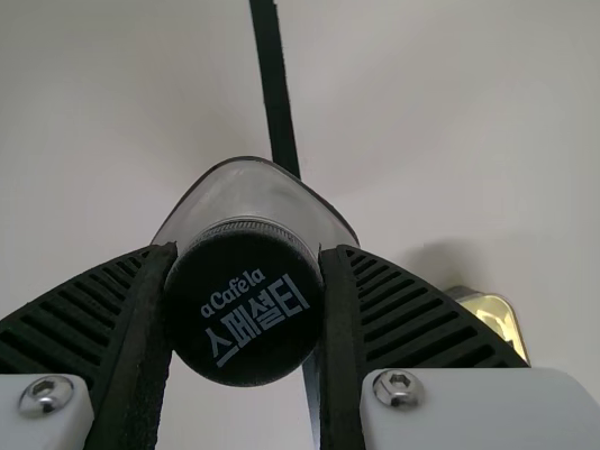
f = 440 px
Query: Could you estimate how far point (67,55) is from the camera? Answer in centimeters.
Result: 31.9 centimeters.
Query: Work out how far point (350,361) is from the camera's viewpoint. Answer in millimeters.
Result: 76 millimeters.
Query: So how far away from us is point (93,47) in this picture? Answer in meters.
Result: 0.320 meters.
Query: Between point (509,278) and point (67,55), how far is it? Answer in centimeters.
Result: 37.4 centimeters.
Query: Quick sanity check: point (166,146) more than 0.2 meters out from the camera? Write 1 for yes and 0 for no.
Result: 1
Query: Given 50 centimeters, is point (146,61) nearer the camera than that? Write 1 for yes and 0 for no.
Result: 1
